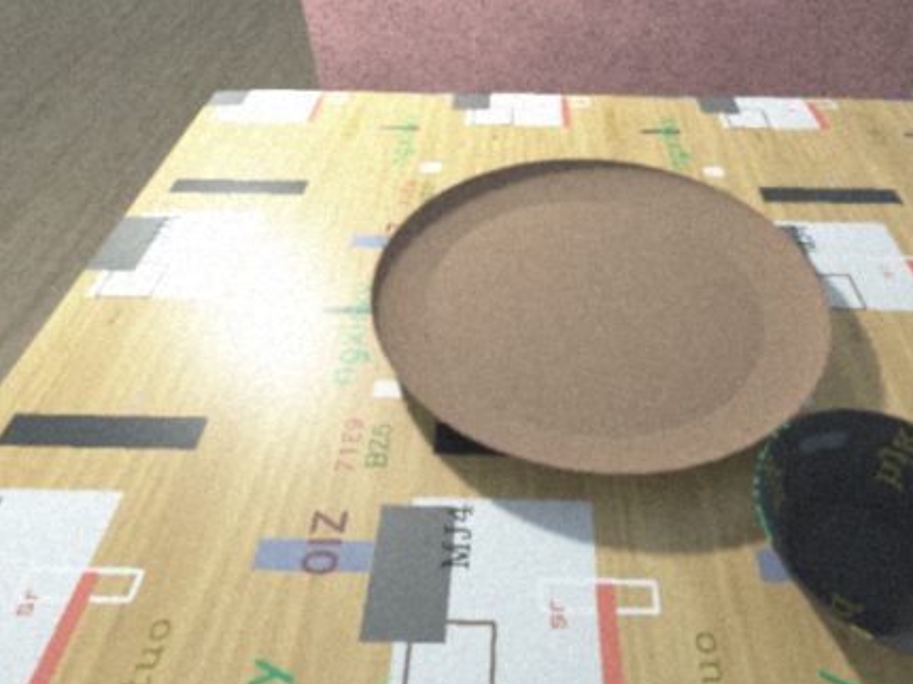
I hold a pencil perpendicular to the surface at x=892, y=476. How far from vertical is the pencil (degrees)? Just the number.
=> 61
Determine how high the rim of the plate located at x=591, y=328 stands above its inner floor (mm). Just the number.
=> 14
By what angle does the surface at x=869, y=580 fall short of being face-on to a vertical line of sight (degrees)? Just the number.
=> 0
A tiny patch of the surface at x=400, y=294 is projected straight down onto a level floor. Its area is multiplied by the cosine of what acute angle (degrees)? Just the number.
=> 22
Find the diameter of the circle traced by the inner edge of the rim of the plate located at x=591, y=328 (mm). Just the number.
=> 218
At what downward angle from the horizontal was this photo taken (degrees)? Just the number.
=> 47
